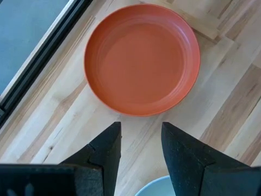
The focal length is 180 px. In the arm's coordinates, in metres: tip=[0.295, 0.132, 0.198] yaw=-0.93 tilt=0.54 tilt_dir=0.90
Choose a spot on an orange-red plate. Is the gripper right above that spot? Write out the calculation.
Orange-red plate: at (142, 56)
Where the gripper would land: (151, 130)
Error right in the picture ≈ -0.012 m
Error up in the picture ≈ 0.133 m
Picture right, in the arm's axes = (cos(yaw), sin(yaw)) = (cos(-0.93), sin(-0.93)) = (0.598, -0.802)
Picture up, in the arm's axes = (-sin(yaw), cos(yaw)) = (0.802, 0.598)
Move = error right × picture right + error up × picture up = -0.012 × (0.598, -0.802) + 0.133 × (0.802, 0.598) = (0.099, 0.089) m
New position = tip + move = (0.295, 0.132) + (0.099, 0.089) = (0.394, 0.221) m
Distance to move = √(0.099² + 0.089²) = 0.133 m
Lined up (within 0.02 m)? 0.133 ≥ 0.02, so no
